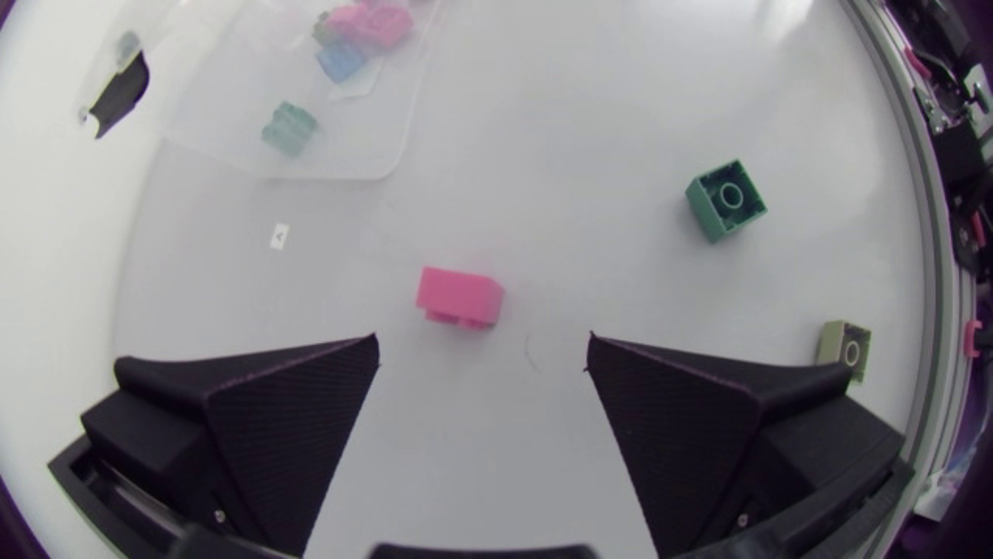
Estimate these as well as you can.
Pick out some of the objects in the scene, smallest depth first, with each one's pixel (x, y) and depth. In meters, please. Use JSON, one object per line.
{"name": "teal toy brick", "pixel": [723, 199], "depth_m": 0.140}
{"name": "pink toy brick", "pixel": [464, 300], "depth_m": 0.150}
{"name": "clear plastic container", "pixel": [225, 67], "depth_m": 0.186}
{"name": "teal toy brick", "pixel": [289, 129], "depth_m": 0.234}
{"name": "pink toy brick", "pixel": [390, 28], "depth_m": 0.240}
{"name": "blue toy brick", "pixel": [339, 61], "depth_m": 0.242}

